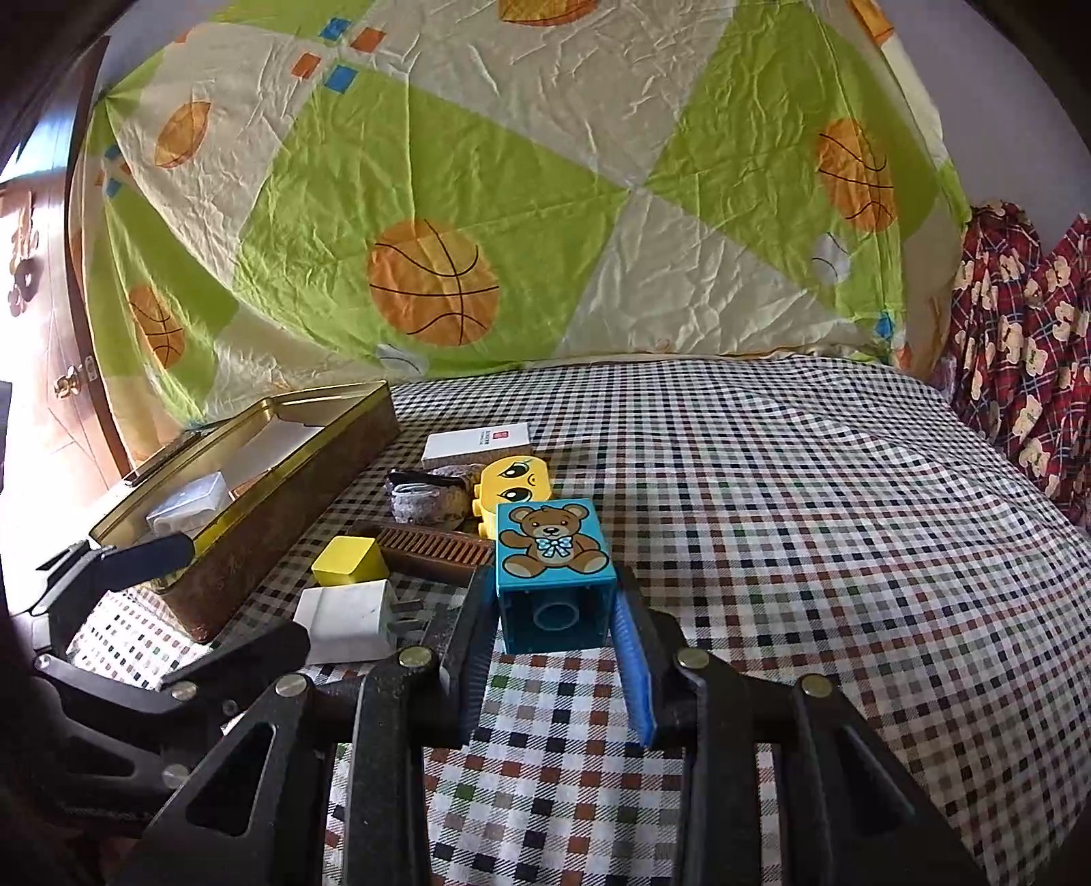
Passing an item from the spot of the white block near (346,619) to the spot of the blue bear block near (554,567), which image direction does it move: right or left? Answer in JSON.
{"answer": "right"}
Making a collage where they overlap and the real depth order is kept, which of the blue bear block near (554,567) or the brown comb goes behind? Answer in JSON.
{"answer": "the brown comb"}
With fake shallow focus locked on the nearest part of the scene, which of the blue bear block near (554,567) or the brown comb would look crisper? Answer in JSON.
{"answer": "the blue bear block"}
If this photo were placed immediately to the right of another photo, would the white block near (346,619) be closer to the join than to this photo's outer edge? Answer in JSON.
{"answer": "yes"}
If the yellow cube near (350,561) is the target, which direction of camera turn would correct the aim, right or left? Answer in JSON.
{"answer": "left"}
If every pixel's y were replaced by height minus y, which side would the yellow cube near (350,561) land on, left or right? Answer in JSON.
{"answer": "left"}
